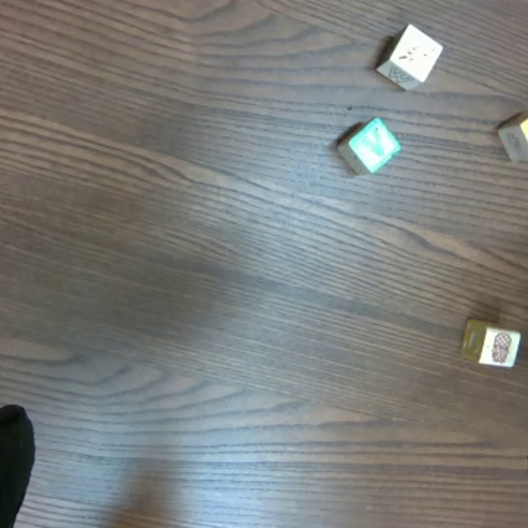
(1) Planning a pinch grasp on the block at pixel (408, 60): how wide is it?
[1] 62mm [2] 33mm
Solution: 2
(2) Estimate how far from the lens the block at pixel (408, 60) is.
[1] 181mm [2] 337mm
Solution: 2
